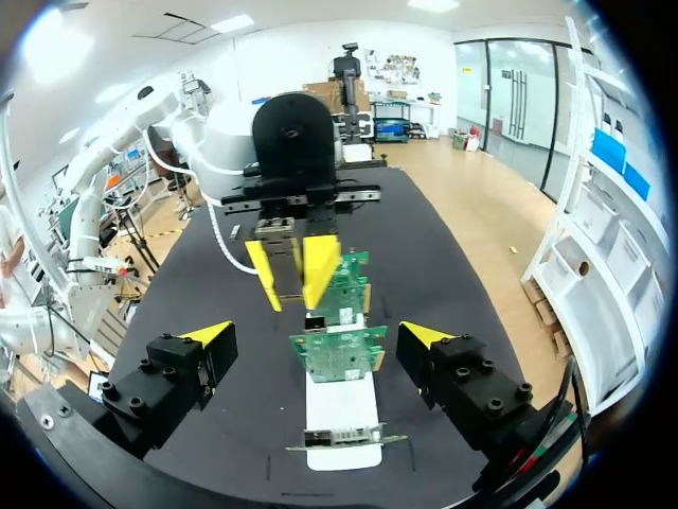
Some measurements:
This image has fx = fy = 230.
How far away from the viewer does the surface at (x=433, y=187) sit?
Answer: about 206.9 cm
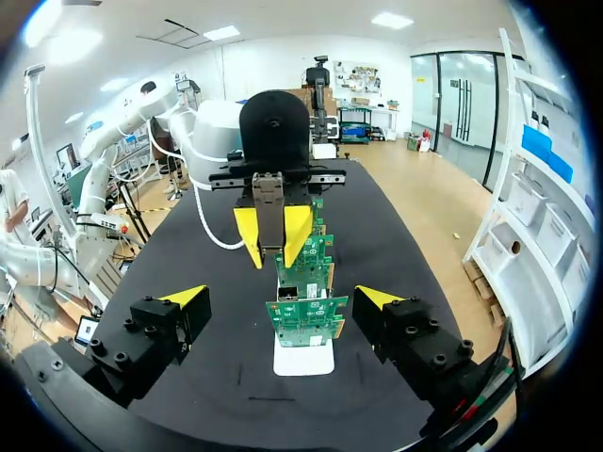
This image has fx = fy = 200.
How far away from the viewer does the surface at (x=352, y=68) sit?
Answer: about 296.1 cm
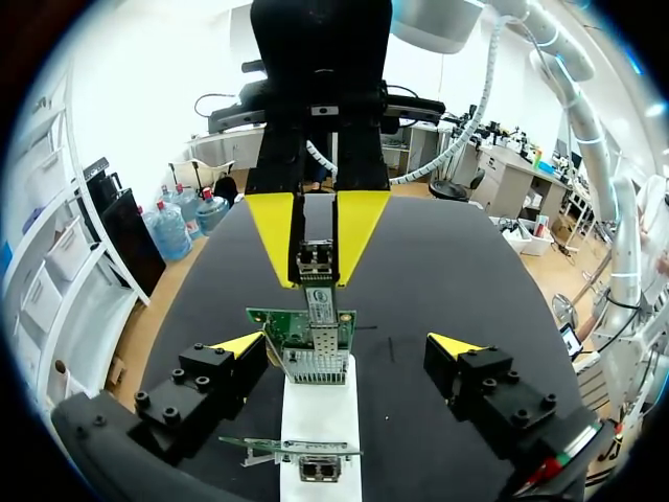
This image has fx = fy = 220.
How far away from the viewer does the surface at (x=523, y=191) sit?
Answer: about 142.0 cm
